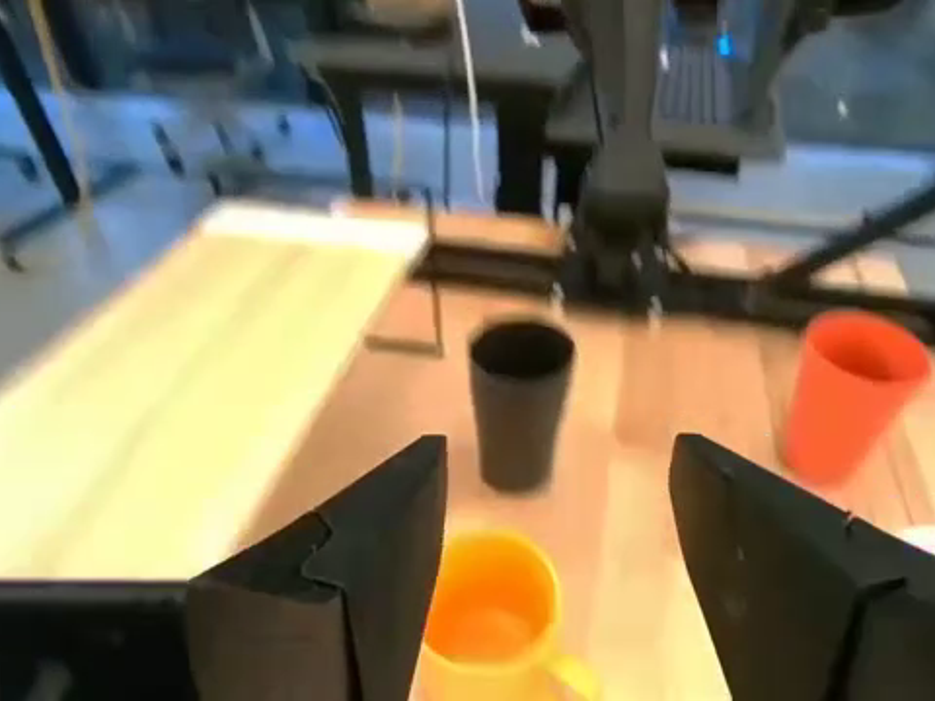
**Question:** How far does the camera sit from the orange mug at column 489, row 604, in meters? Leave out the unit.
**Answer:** 0.420

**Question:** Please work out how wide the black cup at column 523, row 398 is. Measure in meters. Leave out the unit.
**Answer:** 0.065

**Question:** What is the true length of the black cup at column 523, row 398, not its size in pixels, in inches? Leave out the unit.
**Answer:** 5.5

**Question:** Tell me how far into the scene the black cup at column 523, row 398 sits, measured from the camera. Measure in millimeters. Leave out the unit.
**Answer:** 434

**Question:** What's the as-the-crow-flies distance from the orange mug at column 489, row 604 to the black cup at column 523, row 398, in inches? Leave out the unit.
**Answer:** 5.5

